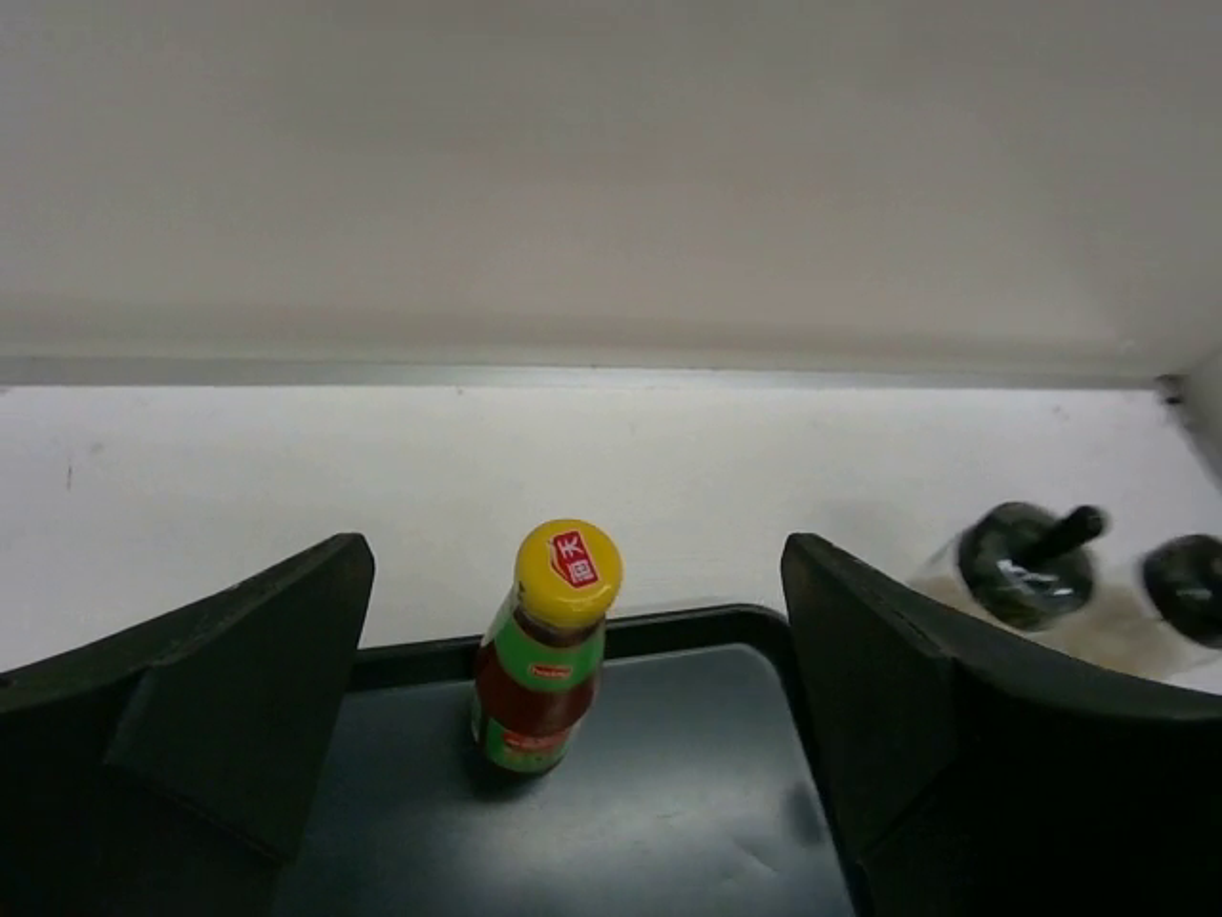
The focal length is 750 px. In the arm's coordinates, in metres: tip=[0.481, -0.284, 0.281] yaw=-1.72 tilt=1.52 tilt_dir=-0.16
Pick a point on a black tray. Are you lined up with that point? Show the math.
Black tray: at (680, 807)
Spot straight below the gripper: (479, 823)
Gap right in the image: about 0.101 m
Gap up in the image: about 0.010 m
Image right, in the arm's axes = (cos(yaw), sin(yaw)) = (cos(-1.72), sin(-1.72)) = (-0.149, -0.989)
Image up, in the arm's axes = (-sin(yaw), cos(yaw)) = (0.989, -0.149)
Move = gap right * image right + gap up * image up = 0.101 * (-0.149, -0.989) + 0.010 * (0.989, -0.149) = (-0.005, -0.101) m
Goal = tip + move = (0.481, -0.284) + (-0.005, -0.101) = (0.476, -0.385) m
Distance to move = sqrt((-0.005)^2 + (-0.101)^2) = 0.101 m
Lined up (within 0.02 m)? 0.101 >= 0.02, so no
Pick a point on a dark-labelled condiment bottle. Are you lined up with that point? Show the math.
Dark-labelled condiment bottle: at (1016, 568)
Spot straight below the gripper: (479, 823)
Gap right in the image: about 0.240 m
Gap up in the image: about 0.098 m
Image right, in the arm's axes = (cos(yaw), sin(yaw)) = (cos(-1.72), sin(-1.72)) = (-0.149, -0.989)
Image up, in the arm's axes = (-sin(yaw), cos(yaw)) = (0.989, -0.149)
Move = gap right * image right + gap up * image up = 0.240 * (-0.149, -0.989) + 0.098 * (0.989, -0.149) = (0.061, -0.252) m
Goal = tip + move = (0.481, -0.284) + (0.061, -0.252) = (0.542, -0.536) m
Distance to move = sqrt(0.061^2 + (-0.252)^2) = 0.259 m
Lined up (within 0.02 m)? 0.259 >= 0.02, so no
